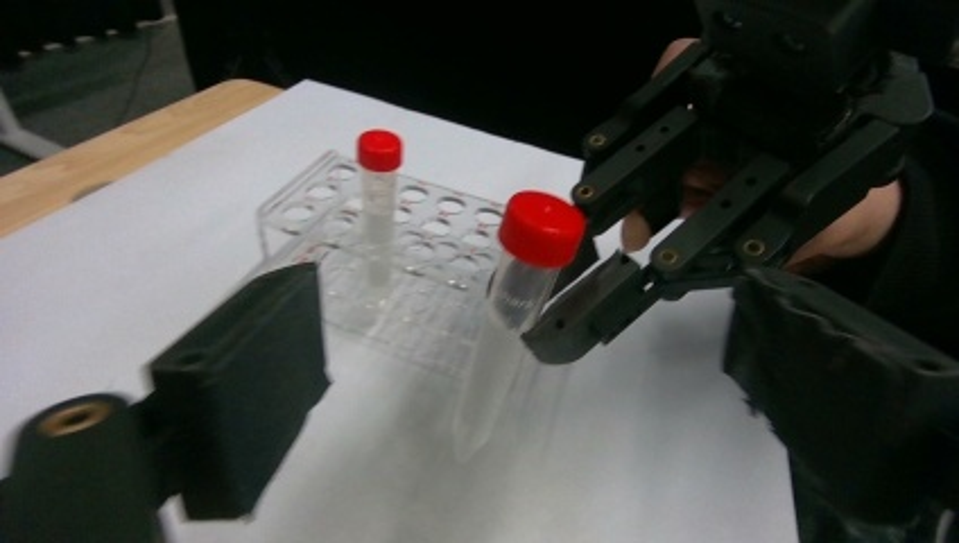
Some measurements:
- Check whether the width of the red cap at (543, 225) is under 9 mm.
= No
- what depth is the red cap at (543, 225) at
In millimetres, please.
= 120
